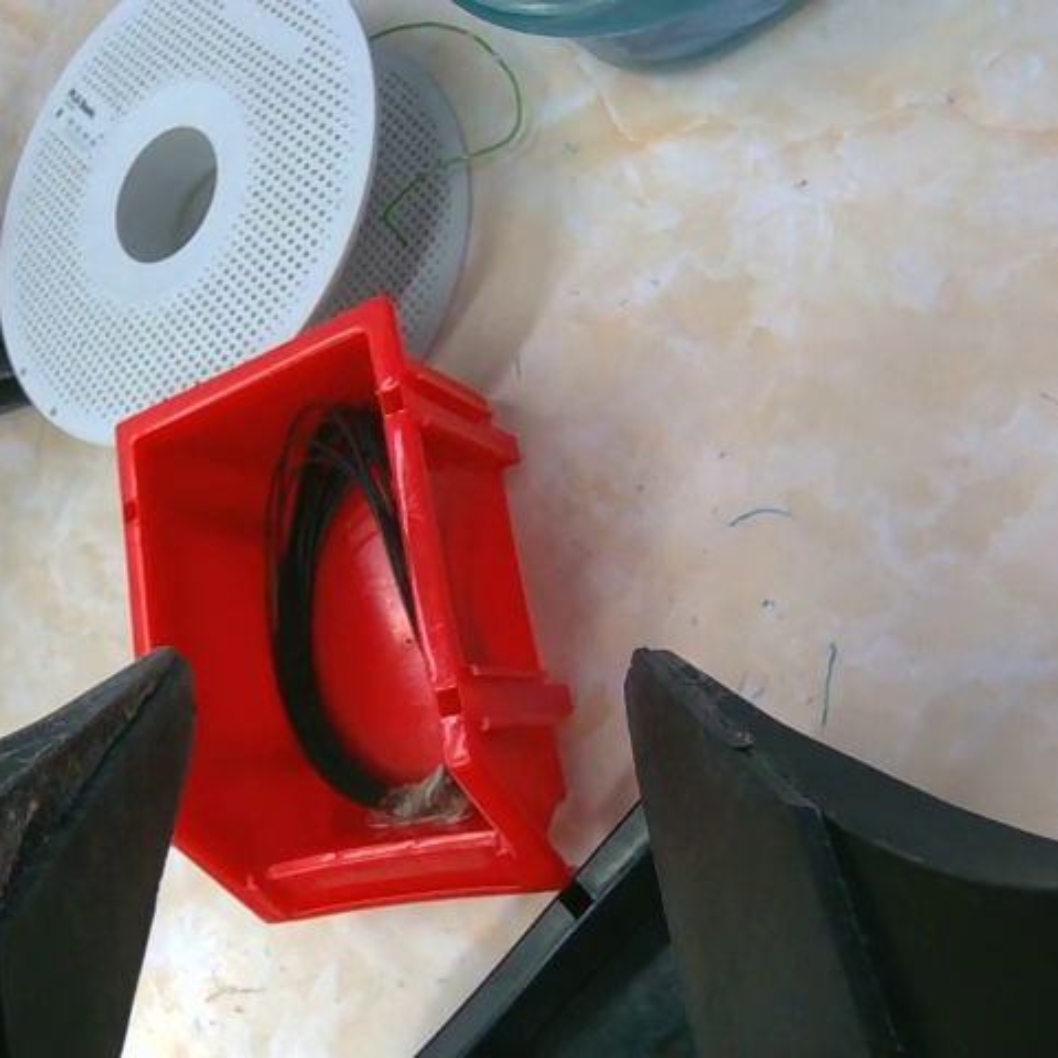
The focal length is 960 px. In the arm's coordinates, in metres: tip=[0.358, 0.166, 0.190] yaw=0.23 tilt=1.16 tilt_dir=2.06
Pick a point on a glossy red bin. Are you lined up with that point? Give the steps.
Glossy red bin: pixel (455, 704)
Going straight down, the gripper lands at: (702, 709)
Offset right in the picture ≈ -0.046 m
Offset up in the picture ≈ 0.000 m
Picture right, in the arm's axes = (cos(yaw), sin(yaw)) = (cos(0.23), sin(0.23)) = (0.974, 0.228)
Picture up, in the arm's axes = (-sin(yaw), cos(yaw)) = (-0.228, 0.974)
Move = offset right × picture right + offset up × picture up = -0.046 × (0.974, 0.228) + 0.000 × (-0.228, 0.974) = (-0.045, -0.010) m
New position = tip + move = (0.358, 0.166) + (-0.045, -0.010) = (0.313, 0.156) m
Distance to move = √((-0.045)² + (-0.010)²) = 0.046 m
Lined up (within 0.02 m)? 0.046 ≥ 0.02, so no
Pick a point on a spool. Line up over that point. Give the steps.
Spool: pixel (234, 133)
Going straight down, the gripper lands at: (702, 709)
Offset right in the picture ≈ -0.141 m
Offset up in the picture ≈ 0.206 m
Picture right, in the arm's axes = (cos(yaw), sin(yaw)) = (cos(0.23), sin(0.23)) = (0.974, 0.228)
Picture up, in the arm's axes = (-sin(yaw), cos(yaw)) = (-0.228, 0.974)
Move = offset right × picture right + offset up × picture up = -0.141 × (0.974, 0.228) + 0.206 × (-0.228, 0.974) = (-0.184, 0.168) m
New position = tip + move = (0.358, 0.166) + (-0.184, 0.168) = (0.174, 0.334) m
Distance to move = √((-0.184)² + 0.168²) = 0.249 m
Already lined up (within 0.02 m)? 0.249 ≥ 0.02, so no
